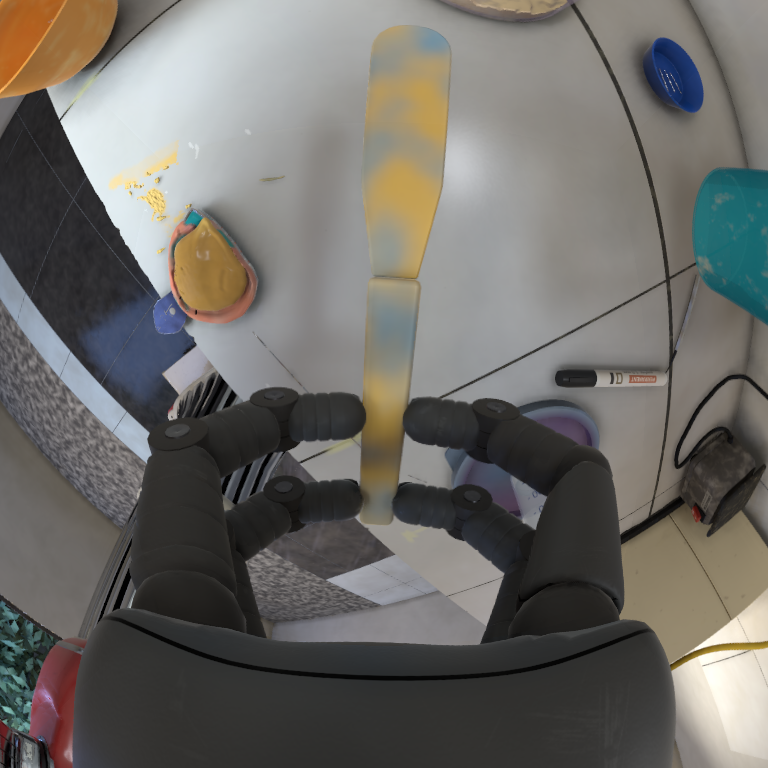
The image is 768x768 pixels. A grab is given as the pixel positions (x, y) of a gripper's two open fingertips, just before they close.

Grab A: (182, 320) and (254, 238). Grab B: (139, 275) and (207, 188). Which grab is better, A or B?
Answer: A

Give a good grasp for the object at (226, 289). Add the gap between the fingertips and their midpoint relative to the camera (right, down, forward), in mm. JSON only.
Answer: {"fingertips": [[171, 305], [249, 235]], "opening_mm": 83, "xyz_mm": [-124, -79, 202]}

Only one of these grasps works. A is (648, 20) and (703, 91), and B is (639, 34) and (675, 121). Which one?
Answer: B

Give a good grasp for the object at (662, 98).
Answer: [[641, 33], [682, 122]]

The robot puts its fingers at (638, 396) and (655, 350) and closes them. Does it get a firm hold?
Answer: No

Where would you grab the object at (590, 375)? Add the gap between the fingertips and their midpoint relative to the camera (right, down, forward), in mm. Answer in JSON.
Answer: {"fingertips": [[610, 390], [621, 358]], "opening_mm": 35, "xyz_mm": [226, -9, 271]}

